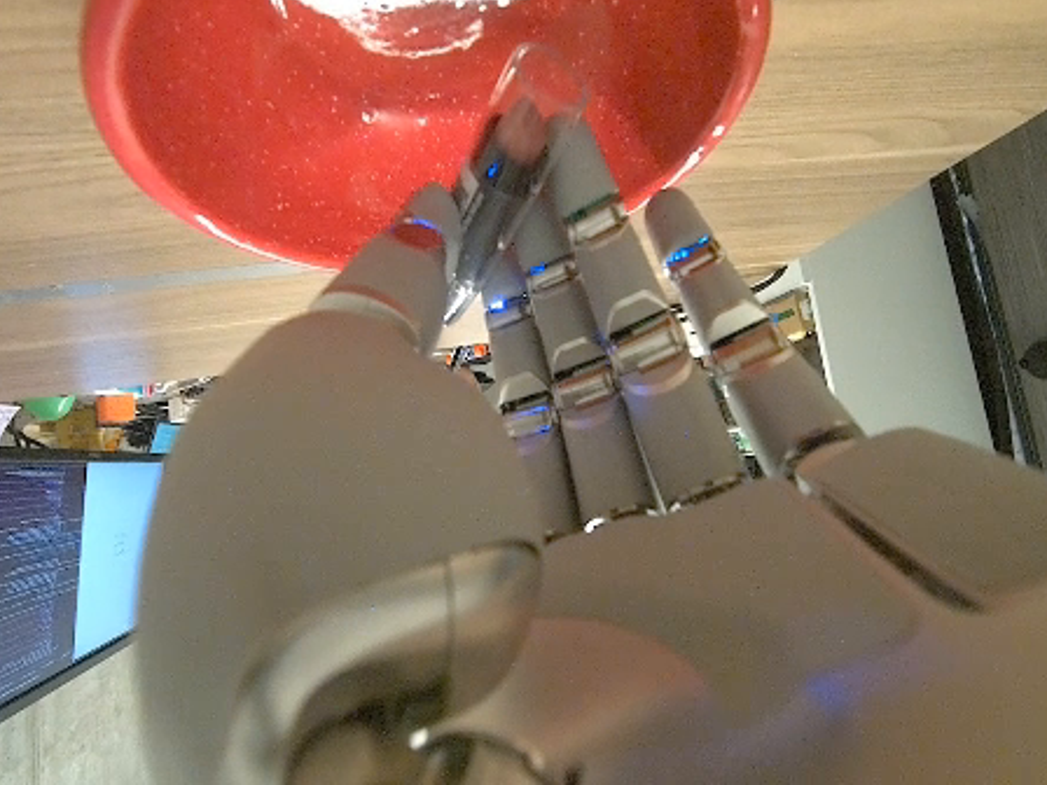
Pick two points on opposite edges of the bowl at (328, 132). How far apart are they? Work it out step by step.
Real size ~ 15.3 cm
Edge pixels: (89, 105), (742, 105)
Size in pixels = 742 - 89 = 653 px
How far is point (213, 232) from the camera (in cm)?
16.4
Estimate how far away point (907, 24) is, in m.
0.199
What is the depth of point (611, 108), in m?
0.180
